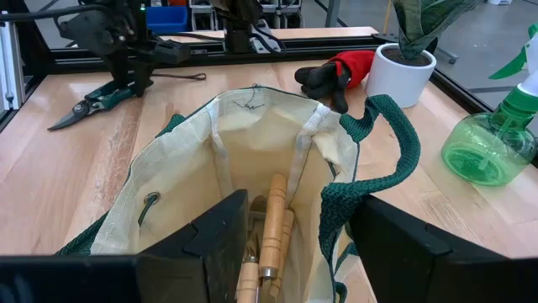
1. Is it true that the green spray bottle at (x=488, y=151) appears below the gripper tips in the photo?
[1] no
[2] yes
[1] no
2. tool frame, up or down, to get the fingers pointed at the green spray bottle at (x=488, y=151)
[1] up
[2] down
[2] down
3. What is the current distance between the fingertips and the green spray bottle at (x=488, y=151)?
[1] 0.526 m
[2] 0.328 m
[2] 0.328 m
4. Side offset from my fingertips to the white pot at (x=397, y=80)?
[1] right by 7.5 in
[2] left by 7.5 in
[1] right by 7.5 in
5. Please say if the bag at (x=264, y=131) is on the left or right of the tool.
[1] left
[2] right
[1] left
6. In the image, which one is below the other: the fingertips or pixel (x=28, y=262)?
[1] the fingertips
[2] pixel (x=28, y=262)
[2] pixel (x=28, y=262)
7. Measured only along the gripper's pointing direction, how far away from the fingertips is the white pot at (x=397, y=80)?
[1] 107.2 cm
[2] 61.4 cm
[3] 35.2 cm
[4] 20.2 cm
[3] 35.2 cm
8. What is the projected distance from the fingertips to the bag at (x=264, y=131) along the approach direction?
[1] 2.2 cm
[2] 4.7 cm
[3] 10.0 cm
[3] 10.0 cm
